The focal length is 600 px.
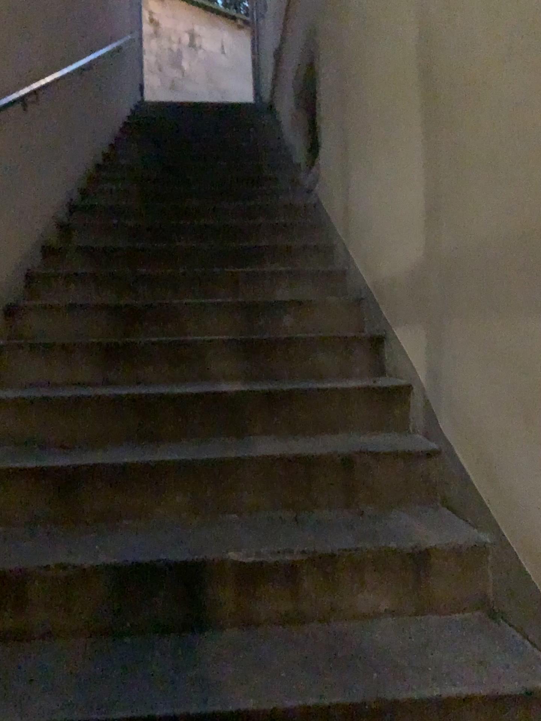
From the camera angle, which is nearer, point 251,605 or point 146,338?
point 251,605

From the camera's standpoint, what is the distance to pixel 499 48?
4.65 ft

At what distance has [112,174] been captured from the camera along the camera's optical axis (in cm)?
477

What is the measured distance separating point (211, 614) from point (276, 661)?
23 cm

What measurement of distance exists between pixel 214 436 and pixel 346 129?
6.18 feet

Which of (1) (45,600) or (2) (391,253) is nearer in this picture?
(1) (45,600)

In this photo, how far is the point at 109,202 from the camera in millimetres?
4227

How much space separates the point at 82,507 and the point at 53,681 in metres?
0.56

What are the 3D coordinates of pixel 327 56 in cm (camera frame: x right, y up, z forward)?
(34, 176, 357)

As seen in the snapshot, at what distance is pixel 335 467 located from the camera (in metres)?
1.83

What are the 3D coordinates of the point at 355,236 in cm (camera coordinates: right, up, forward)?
(43, 58, 301)

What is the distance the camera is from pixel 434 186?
1.90 meters

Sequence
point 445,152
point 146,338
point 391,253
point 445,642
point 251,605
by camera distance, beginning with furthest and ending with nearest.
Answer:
point 146,338 → point 391,253 → point 445,152 → point 251,605 → point 445,642

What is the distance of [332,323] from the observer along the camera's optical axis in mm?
2686

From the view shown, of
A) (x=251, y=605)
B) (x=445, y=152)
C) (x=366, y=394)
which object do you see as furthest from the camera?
(x=366, y=394)

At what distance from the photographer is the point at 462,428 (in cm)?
169

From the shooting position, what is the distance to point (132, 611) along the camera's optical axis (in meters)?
1.46

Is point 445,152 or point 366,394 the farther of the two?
point 366,394

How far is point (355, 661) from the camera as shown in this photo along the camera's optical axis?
1.30m

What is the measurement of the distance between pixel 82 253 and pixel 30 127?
2.41 feet

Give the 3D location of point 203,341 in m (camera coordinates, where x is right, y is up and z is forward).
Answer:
(-0.28, 0.05, 2.56)

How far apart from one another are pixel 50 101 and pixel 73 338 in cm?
165

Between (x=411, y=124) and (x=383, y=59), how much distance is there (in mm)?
482
